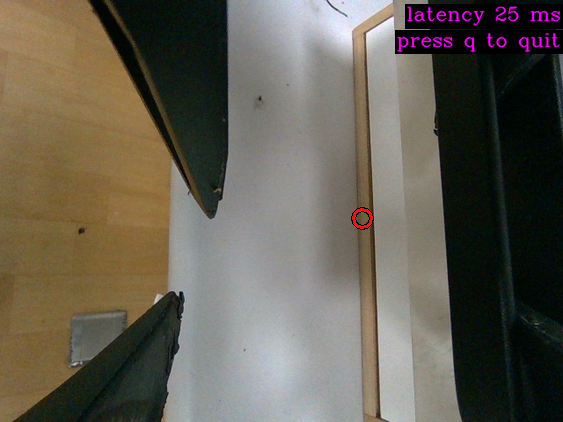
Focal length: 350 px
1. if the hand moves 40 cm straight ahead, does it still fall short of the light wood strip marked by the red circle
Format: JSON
{"estimate": false}
